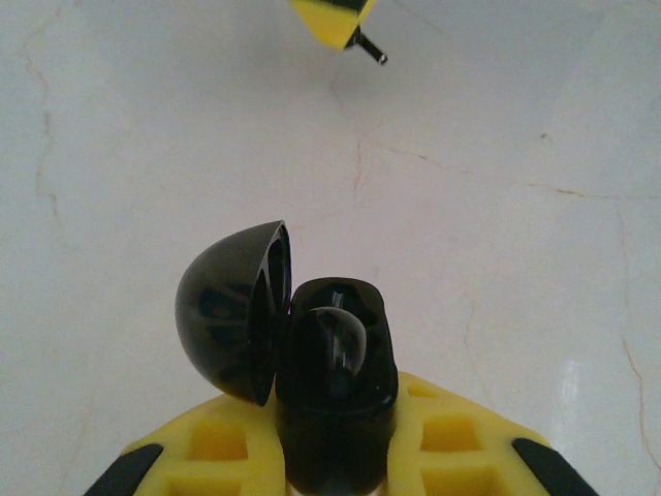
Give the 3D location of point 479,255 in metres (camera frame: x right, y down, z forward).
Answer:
(0.068, 0.004, 0.186)

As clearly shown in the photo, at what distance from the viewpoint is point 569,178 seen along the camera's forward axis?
0.21 metres

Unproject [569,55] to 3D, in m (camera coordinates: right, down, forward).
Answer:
(0.164, -0.132, 0.276)

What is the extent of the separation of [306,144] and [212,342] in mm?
176

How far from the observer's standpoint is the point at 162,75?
254 mm

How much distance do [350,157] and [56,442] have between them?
0.577ft

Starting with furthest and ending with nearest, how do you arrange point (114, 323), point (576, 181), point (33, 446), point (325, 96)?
1. point (325, 96)
2. point (576, 181)
3. point (114, 323)
4. point (33, 446)

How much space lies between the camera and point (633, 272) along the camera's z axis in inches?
7.21

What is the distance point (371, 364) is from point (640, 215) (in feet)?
0.65

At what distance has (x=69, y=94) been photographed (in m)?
0.24

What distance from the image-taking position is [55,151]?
21.7 centimetres

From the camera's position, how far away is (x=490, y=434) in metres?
0.06

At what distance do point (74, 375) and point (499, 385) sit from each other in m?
0.16

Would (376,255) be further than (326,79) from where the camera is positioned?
No

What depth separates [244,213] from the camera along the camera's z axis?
0.20m

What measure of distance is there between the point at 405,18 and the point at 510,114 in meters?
0.12

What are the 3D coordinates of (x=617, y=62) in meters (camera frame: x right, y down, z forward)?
(0.194, -0.125, 0.273)

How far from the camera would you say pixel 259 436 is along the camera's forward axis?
0.07 m

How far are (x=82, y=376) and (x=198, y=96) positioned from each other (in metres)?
0.17

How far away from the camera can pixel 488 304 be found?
17.3 centimetres

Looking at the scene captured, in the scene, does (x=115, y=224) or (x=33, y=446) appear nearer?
(x=33, y=446)

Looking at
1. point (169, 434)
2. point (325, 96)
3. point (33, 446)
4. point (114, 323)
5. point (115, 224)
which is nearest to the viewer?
point (169, 434)

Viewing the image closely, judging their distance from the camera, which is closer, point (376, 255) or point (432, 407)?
point (432, 407)
